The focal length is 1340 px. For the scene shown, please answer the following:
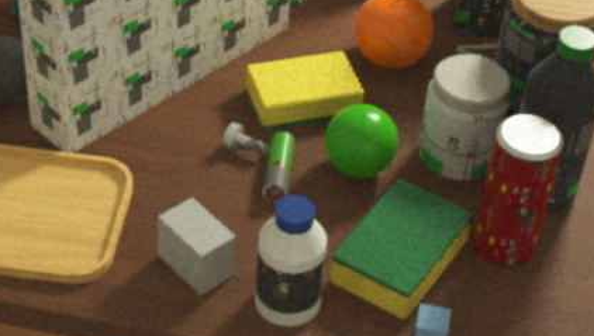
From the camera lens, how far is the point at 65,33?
3.660 ft

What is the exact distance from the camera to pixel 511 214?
3.582 feet

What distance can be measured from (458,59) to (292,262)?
275mm

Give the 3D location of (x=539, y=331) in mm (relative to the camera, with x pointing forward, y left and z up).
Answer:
(1093, -198, -133)

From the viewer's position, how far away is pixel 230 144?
121.2 centimetres

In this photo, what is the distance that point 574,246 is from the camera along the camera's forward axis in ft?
3.817

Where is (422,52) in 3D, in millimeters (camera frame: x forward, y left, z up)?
(1301, -123, 112)

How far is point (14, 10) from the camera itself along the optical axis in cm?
132.1

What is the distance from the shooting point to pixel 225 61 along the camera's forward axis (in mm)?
1311

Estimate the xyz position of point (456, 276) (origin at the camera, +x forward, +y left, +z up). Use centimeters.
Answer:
(113.0, -13.5, -9.1)

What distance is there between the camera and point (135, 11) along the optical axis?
46.01 inches

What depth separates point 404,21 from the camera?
4.185 ft

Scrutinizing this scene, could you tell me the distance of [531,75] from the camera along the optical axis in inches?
44.50

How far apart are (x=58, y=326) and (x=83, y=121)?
20.3 centimetres
